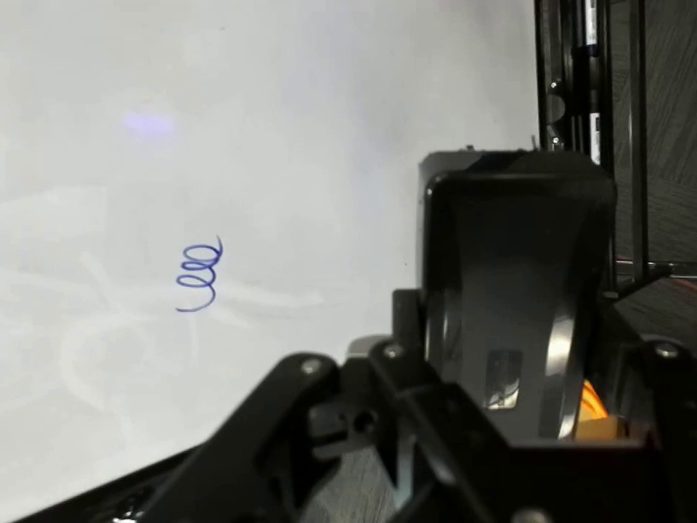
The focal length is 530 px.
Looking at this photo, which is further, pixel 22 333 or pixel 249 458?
pixel 22 333

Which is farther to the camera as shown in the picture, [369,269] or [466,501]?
[369,269]

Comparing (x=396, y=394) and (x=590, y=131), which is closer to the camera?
(x=396, y=394)

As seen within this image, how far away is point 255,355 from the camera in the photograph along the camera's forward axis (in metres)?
0.43

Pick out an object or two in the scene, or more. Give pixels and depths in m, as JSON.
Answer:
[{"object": "duster", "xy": [508, 262], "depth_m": 0.137}]

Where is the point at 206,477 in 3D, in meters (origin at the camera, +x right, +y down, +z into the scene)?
(-0.023, 0.035, 0.088)

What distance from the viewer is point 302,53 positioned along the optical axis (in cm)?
42.0

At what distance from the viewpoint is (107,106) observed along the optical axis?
0.35 metres

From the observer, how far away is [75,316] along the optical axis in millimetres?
345

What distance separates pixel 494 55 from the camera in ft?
1.90

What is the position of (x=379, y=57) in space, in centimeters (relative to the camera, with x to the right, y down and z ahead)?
(2.8, -17.8, 46.5)

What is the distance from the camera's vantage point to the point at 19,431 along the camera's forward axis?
1.081ft

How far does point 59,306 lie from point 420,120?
0.34m

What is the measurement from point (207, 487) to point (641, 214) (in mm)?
1154

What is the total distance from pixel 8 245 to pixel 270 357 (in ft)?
0.65

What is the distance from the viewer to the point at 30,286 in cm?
32.8

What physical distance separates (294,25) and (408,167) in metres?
0.17

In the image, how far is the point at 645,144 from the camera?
102.5 centimetres
